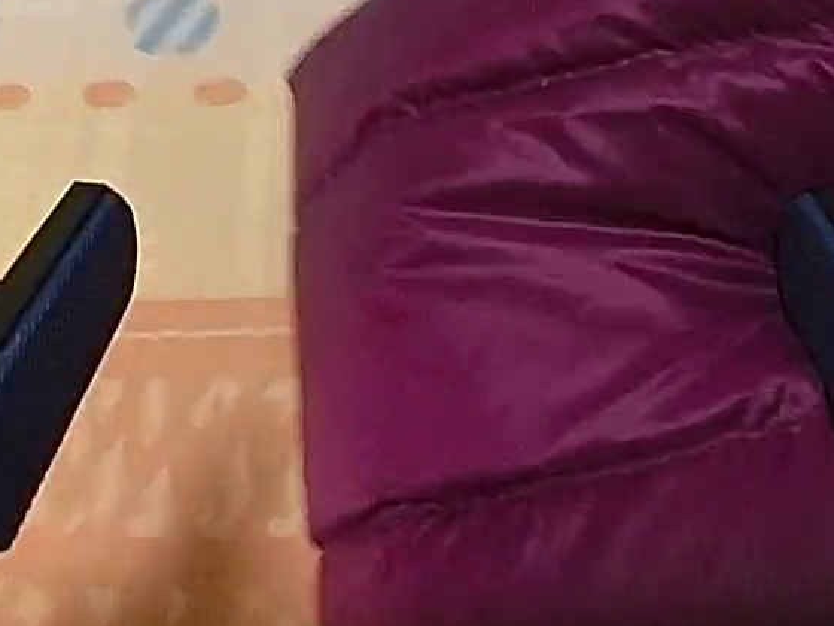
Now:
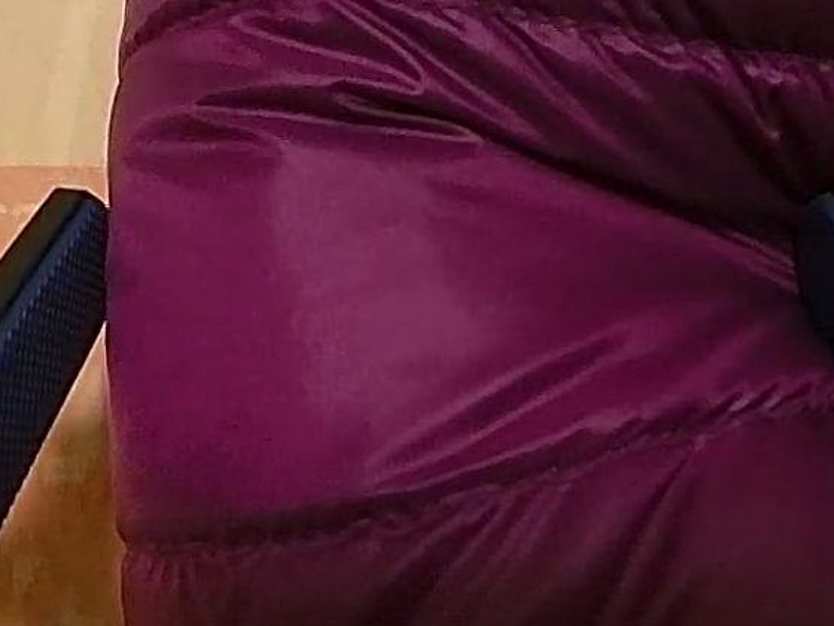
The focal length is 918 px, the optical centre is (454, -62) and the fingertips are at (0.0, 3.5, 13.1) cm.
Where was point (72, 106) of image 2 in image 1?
[259, 244]
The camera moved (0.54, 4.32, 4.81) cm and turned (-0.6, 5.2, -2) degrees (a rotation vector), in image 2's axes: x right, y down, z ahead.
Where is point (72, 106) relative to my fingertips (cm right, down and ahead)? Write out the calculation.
Match in image 1: (259, 244)
Lens distortion: too large to triangulate
Depth: about 18.1 cm
Right of the camera: about -8.1 cm
Down from the camera: about 3.6 cm
Offset = (right, down, depth) - fingertips = (-8.1, 3.6, 18.1) - (0.0, 3.5, 13.1) = (-8.1, 0.1, 5.0) cm
Would closing now pinch that exact spot? no
